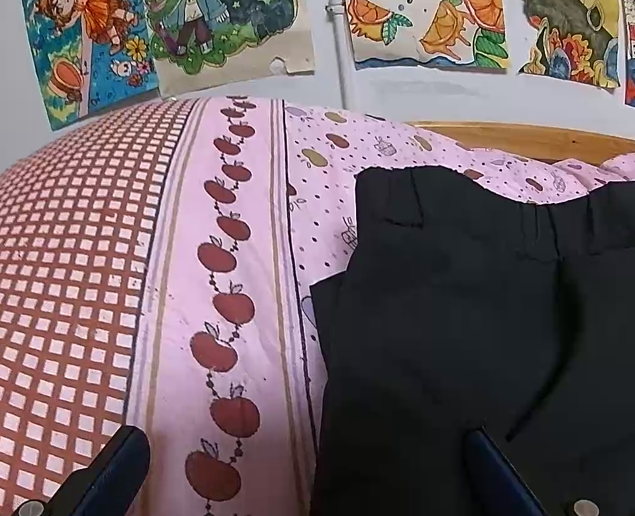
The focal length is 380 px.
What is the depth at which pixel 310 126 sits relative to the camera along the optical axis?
30.0cm

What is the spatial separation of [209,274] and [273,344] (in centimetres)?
4.6

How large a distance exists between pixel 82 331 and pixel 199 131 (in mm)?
163

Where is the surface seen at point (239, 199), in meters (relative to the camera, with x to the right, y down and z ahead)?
(-0.045, -0.035, 0.219)

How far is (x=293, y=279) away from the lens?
200 mm

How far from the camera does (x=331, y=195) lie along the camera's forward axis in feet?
0.828

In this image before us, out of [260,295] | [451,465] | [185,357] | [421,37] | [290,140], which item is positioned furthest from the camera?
[421,37]

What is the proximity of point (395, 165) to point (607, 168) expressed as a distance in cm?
37.3

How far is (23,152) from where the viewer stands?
1.886 ft

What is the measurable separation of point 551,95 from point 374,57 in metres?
0.324

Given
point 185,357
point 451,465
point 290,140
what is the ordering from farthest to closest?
point 290,140 > point 185,357 > point 451,465

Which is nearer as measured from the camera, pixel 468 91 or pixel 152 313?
pixel 152 313

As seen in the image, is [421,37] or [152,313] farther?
[421,37]

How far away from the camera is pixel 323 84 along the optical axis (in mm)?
559

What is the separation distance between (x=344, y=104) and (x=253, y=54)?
16.4 cm

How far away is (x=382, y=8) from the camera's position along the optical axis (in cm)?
49.1

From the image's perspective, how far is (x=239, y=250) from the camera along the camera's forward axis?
7.70 inches

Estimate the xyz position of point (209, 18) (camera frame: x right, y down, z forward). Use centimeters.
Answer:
(-16.1, -38.0, 49.1)

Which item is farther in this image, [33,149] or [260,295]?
[33,149]

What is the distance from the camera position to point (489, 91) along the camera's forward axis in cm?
54.9

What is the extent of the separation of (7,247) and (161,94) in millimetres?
485

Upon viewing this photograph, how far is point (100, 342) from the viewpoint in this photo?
13.8 cm

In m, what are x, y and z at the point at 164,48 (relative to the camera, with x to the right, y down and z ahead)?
(-0.236, -0.345, 0.507)
